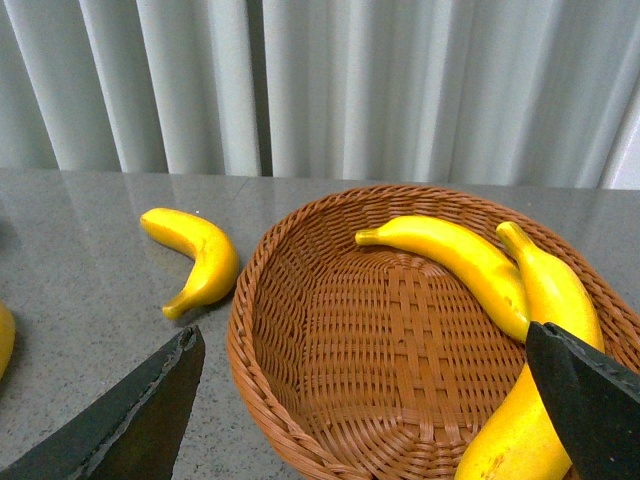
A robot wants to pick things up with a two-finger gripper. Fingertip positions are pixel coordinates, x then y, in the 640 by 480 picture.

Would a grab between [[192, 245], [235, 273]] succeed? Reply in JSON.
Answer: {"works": false, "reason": "too_narrow"}

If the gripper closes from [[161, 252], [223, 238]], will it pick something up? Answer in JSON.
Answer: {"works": true}

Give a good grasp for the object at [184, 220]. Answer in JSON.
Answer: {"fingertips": [[173, 267], [250, 250]]}

